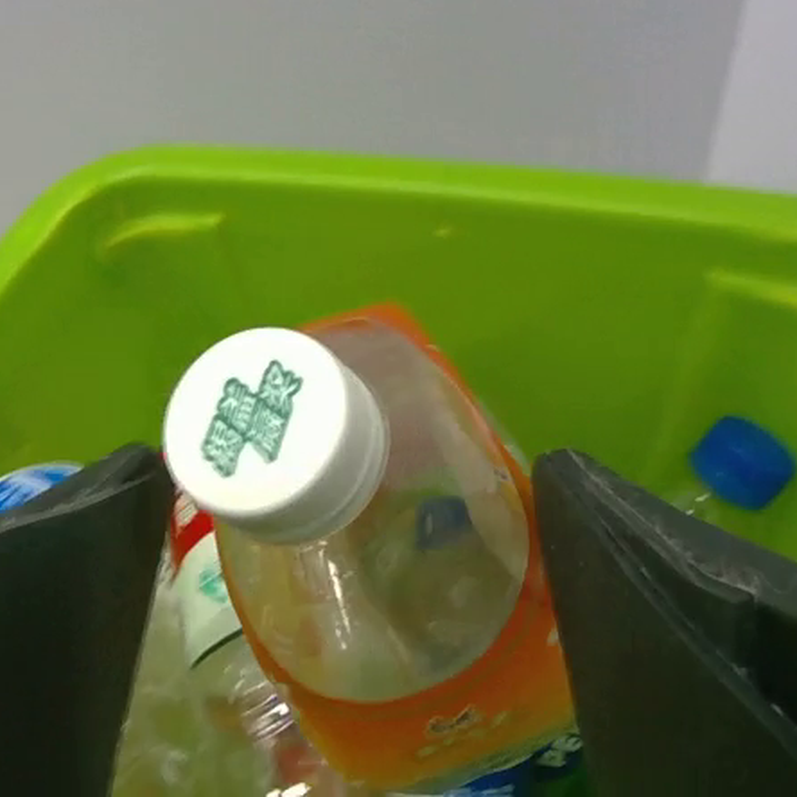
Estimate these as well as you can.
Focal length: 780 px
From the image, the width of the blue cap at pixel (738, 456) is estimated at 3 centimetres.
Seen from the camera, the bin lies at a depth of 27 centimetres.
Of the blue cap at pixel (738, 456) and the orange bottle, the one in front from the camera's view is the orange bottle.
